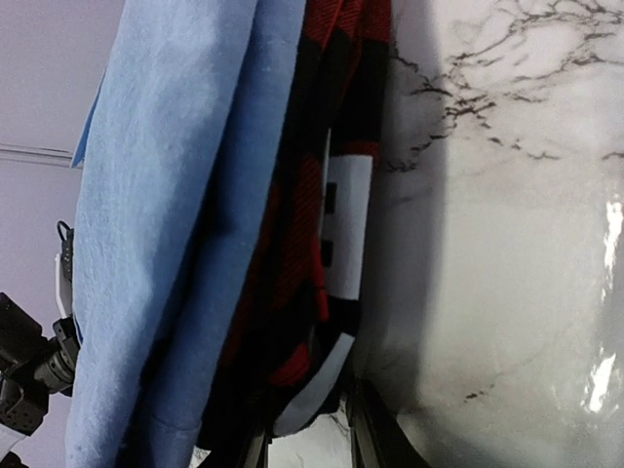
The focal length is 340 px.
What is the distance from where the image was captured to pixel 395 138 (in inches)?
3.81

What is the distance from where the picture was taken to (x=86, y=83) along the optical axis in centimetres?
49.0

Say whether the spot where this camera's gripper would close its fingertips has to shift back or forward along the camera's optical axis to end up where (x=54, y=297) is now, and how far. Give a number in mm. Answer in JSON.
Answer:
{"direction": "forward", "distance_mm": 520}

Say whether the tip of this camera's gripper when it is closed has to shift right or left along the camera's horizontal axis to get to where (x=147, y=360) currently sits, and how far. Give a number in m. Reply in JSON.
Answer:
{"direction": "left", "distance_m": 0.031}

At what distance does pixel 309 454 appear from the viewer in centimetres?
11.4

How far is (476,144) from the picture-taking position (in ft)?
0.24

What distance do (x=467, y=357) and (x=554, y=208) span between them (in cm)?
4.0

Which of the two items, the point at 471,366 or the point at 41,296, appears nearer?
the point at 471,366

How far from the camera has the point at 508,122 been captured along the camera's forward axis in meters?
0.07

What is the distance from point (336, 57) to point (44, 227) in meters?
0.81

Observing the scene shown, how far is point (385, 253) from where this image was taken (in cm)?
9.6

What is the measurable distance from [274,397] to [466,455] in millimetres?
51

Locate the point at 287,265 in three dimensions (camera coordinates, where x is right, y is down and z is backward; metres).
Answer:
(-0.004, 0.007, -0.072)

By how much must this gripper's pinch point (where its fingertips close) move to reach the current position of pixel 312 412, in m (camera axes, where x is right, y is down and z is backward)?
(0.001, -0.003, 0.012)

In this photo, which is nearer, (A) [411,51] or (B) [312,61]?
(B) [312,61]

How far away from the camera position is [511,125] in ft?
0.21

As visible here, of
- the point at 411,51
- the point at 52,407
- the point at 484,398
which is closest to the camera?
the point at 484,398

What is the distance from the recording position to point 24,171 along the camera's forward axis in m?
0.58

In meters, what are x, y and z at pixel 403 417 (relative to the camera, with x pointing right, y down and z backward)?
(0.028, 0.053, -0.082)

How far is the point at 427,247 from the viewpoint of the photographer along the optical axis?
0.08 meters

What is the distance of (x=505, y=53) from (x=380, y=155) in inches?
1.94

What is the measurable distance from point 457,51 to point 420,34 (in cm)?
1.7

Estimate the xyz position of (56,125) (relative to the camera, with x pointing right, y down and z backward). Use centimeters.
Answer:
(-51.1, -21.9, -53.8)

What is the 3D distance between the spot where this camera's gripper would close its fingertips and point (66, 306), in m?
0.29

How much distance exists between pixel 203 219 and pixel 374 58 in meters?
0.07

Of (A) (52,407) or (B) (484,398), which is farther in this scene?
(A) (52,407)

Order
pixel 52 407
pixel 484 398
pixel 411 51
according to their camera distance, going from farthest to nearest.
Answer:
pixel 52 407
pixel 411 51
pixel 484 398
